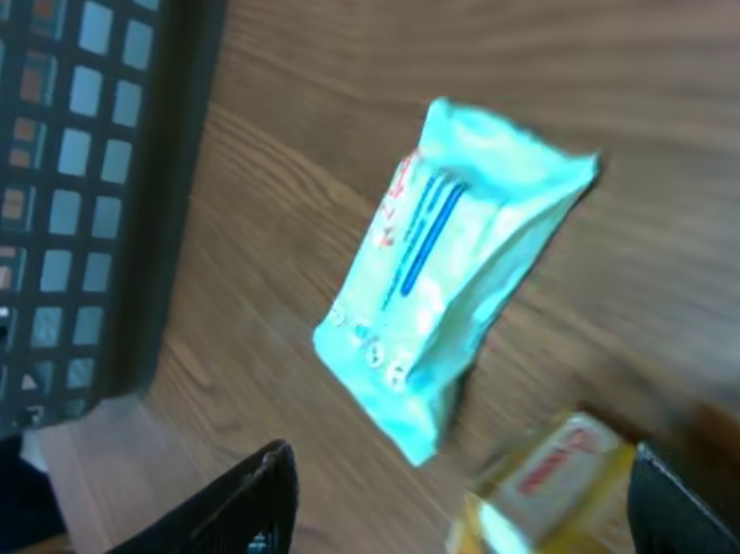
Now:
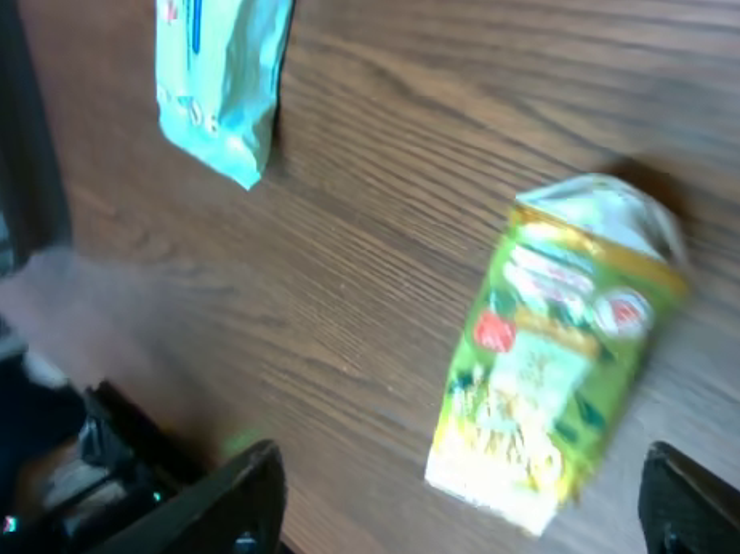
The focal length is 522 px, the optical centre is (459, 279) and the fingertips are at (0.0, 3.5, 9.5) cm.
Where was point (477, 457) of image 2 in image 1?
out of view
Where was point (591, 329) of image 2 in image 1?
out of view
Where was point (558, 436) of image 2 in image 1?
out of view
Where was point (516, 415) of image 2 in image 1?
out of view
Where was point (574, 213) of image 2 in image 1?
out of view
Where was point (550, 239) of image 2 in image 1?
out of view
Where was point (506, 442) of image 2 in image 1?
out of view
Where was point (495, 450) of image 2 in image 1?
out of view
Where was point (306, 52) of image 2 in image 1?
[534, 320]
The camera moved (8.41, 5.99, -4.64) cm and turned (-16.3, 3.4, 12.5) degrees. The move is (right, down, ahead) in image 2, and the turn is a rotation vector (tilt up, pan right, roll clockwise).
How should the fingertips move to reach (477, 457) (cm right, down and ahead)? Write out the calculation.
Match in image 1: out of view, so can't triangulate
Depth ≈ 18.8 cm
Right of the camera = (x - centre x) · depth / focal length = (477 - 459) · 18.8 / 522 = 0.6 cm
Down from the camera = (y - centre y) · depth / focal length = (457 - 279) · 18.8 / 522 = 6.4 cm
Offset = (right, down, depth) - fingertips = (0.6, 6.4, 18.8) - (0.0, 3.5, 9.5) = (0.6, 2.9, 9.3) cm
Would the fingertips close on that exact spot? no
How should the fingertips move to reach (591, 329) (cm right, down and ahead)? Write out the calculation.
Match in image 1: out of view, so can't triangulate
Depth ≈ 14.8 cm
Right of the camera = (x - centre x) · depth / focal length = (591 - 459) · 14.8 / 522 = 3.7 cm
Down from the camera = (y - centre y) · depth / focal length = (329 - 279) · 14.8 / 522 = 1.4 cm
Offset = (right, down, depth) - fingertips = (3.7, 1.4, 14.8) - (0.0, 3.5, 9.5) = (3.7, -2.1, 5.3) cm
Would the fingertips close on that exact spot? no
